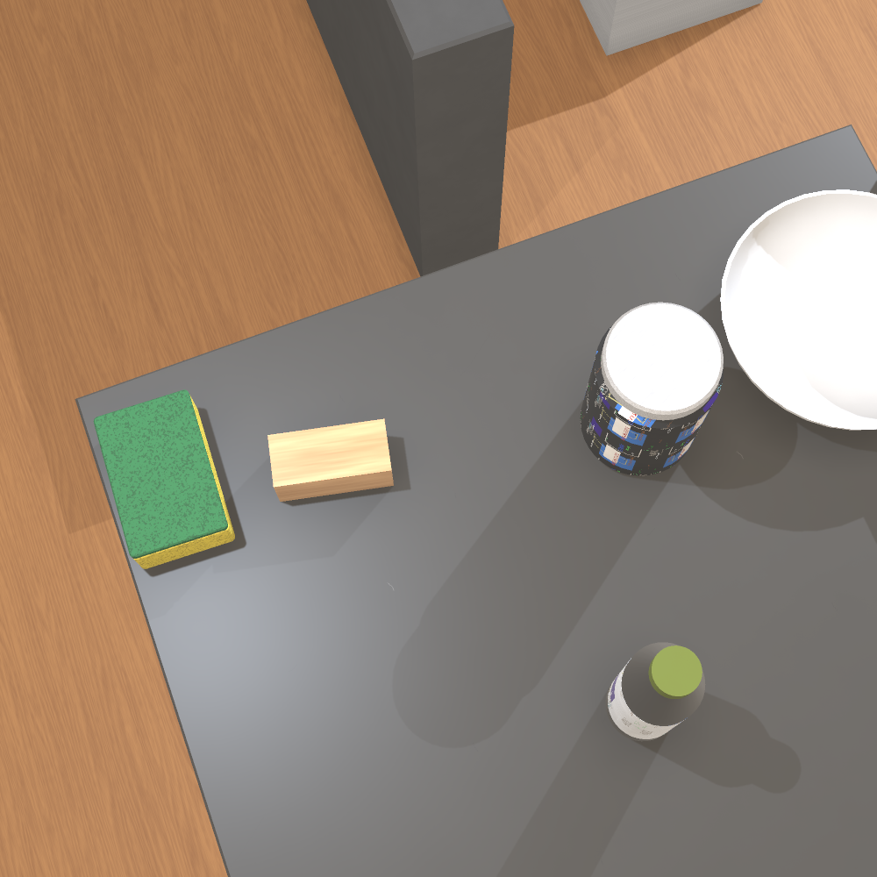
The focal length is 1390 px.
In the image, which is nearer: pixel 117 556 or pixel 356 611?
pixel 356 611

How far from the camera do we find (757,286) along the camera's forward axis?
1062 mm

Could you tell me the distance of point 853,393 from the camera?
1043mm

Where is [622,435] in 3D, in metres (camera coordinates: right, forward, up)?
(0.126, 0.953, 0.002)

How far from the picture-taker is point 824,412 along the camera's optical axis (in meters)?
1.025

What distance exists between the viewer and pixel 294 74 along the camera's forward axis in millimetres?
2093

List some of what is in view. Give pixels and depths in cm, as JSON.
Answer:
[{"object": "block", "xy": [330, 460], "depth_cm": 99.5}, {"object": "bottle", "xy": [655, 691], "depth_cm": 84.2}]

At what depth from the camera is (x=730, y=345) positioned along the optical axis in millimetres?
1020

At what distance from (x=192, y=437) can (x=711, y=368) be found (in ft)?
1.211

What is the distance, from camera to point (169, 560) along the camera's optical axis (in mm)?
1011

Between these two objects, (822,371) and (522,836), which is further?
(822,371)

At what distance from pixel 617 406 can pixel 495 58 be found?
2.306 ft

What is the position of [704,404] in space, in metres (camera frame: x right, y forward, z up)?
(0.176, 0.920, 0.022)

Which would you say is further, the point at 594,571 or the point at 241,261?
the point at 241,261

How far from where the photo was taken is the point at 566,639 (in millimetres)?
994

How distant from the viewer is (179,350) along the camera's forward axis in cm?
196.0

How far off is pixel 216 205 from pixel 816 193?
1163 millimetres

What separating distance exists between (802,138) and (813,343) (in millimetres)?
1091
